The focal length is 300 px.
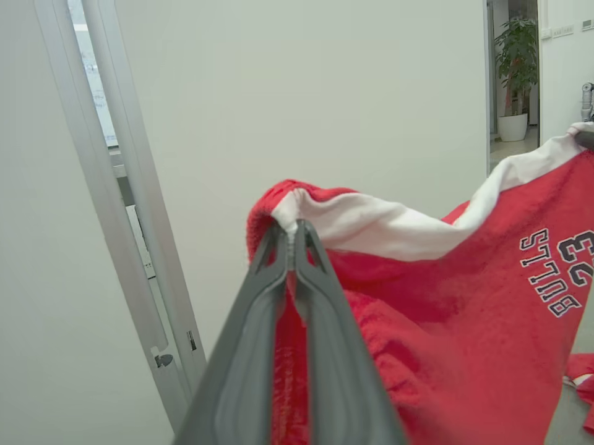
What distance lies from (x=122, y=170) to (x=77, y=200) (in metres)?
0.064

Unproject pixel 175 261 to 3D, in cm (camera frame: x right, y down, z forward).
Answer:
(-17.7, 5.7, 43.0)

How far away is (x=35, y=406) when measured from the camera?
35.1cm

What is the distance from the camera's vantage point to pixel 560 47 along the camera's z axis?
2.867 m

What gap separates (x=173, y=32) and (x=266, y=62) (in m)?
0.145

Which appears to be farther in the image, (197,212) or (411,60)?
(411,60)

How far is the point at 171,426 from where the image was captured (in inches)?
18.46

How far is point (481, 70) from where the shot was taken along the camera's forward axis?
32.63 inches

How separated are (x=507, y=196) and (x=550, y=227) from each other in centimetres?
4.4

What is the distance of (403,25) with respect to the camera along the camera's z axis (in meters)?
0.632

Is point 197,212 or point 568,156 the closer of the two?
point 568,156

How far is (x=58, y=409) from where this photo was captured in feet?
1.206

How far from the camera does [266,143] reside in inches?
19.17

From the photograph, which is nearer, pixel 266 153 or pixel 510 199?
pixel 510 199

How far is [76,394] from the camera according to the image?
1.240 ft

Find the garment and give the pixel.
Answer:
(460, 309)

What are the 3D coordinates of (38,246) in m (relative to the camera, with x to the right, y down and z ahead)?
(-0.302, 0.029, 0.329)

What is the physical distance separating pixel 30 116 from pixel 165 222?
0.194 metres
